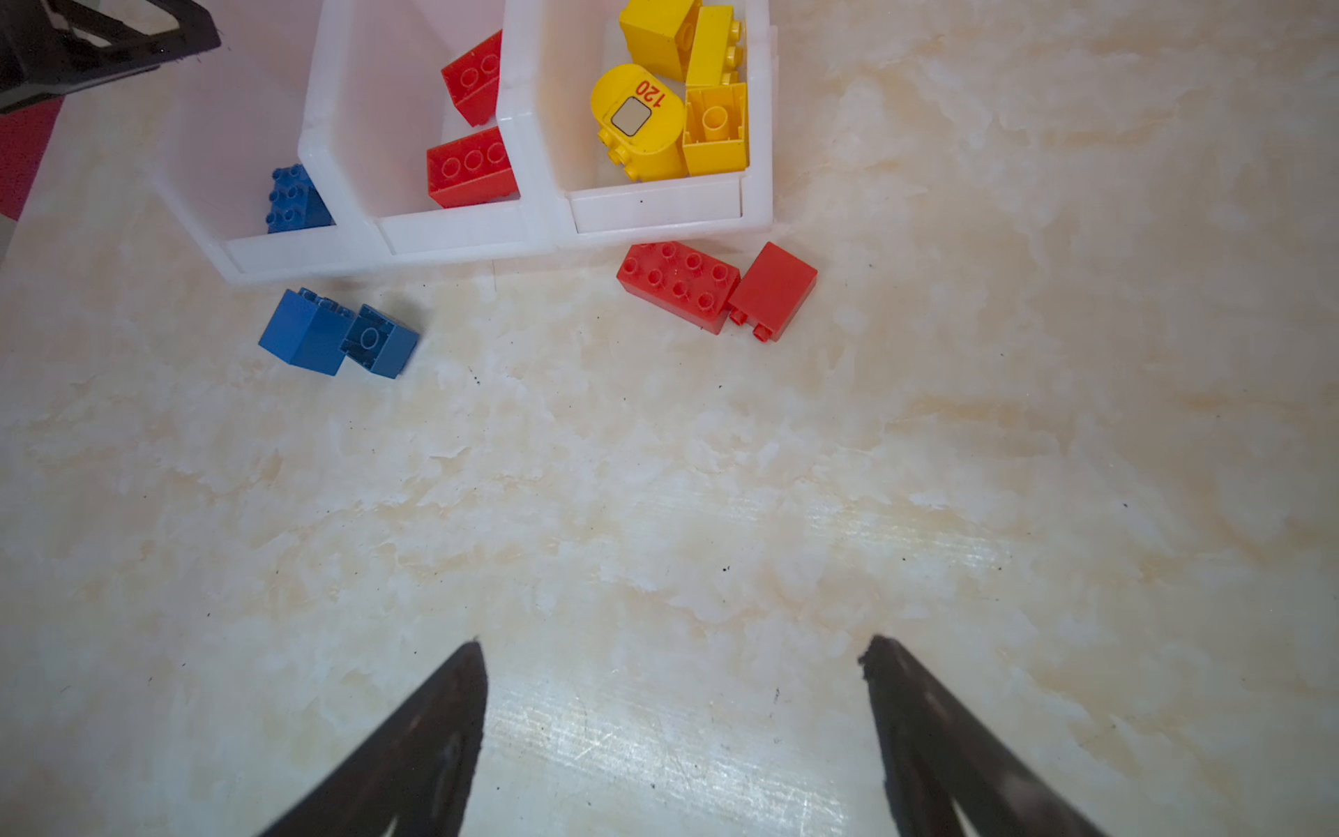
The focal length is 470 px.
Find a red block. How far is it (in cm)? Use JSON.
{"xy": [681, 280], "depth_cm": 25.4}
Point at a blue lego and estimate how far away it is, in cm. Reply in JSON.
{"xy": [309, 323], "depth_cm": 29.5}
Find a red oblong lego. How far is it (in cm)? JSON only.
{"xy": [471, 74], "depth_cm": 31.0}
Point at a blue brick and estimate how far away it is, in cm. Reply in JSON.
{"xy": [300, 210], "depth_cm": 32.2}
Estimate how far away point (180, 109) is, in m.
0.286
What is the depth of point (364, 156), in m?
0.270
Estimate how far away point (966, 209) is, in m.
0.250
